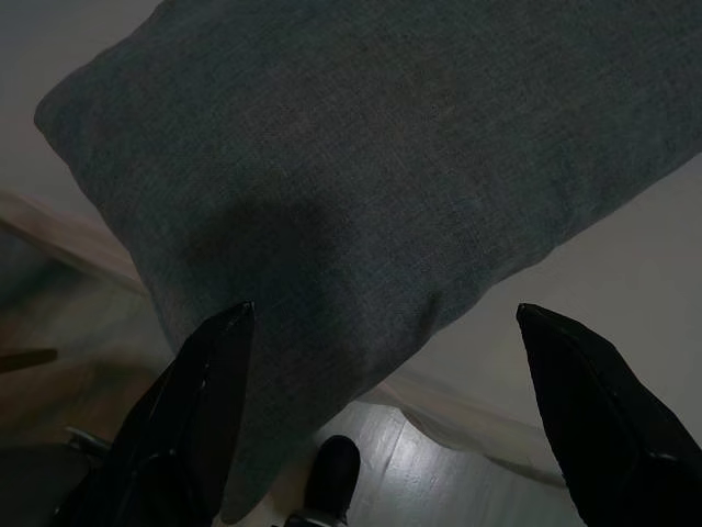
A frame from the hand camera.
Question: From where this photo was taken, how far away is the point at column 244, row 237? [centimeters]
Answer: 16.2

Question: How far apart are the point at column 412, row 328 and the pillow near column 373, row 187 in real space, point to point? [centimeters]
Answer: 5.4

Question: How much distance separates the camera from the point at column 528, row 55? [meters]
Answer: 0.175

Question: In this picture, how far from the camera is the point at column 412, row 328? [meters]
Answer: 0.165

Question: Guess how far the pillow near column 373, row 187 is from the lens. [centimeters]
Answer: 16.1

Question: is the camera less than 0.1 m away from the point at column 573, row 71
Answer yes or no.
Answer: no

